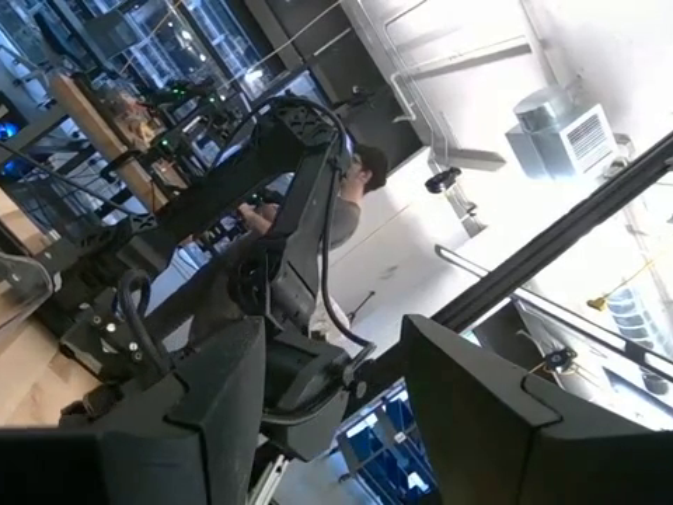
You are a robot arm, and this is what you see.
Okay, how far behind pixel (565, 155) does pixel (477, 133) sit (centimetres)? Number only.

146

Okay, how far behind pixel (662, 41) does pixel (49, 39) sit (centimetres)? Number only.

95

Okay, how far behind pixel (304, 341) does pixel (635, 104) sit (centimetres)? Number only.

257

